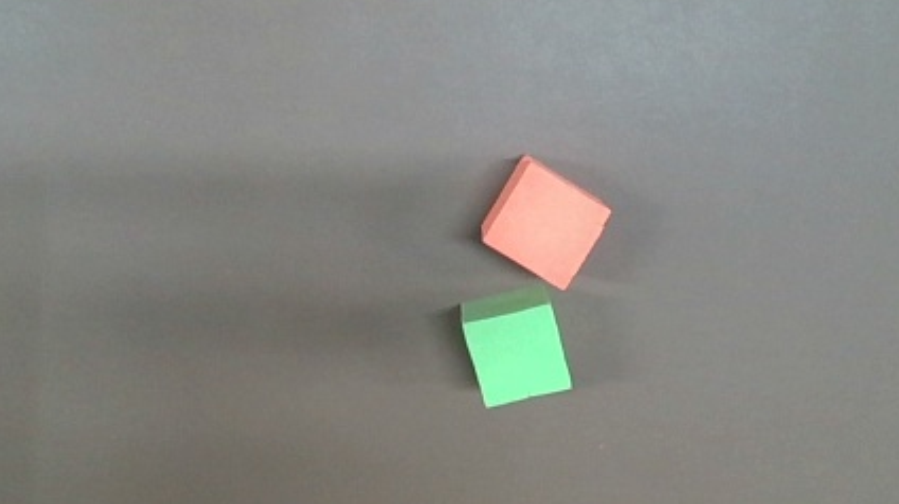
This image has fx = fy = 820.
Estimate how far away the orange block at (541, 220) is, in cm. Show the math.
Real span ~ 6.7 cm
Edges: (500, 196), (591, 251)
Apparent span = sqrt((591 - 500)**2 + (251 - 196)**2) = 106 px
Depth = focal length * real span / apparent span = 820 * 6.7 / 106 = 51.8 cm
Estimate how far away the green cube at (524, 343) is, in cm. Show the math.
Real span ~ 5.9 cm
Edges: (470, 358), (558, 335)
Apparent span = sqrt((558 - 470)**2 + (358 - 335)**2) = 91 px
Depth = focal length * real span / apparent span = 820 * 5.9 / 91 = 53.2 cm
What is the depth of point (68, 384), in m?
0.62
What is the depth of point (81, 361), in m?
0.61
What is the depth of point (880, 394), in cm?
58.2
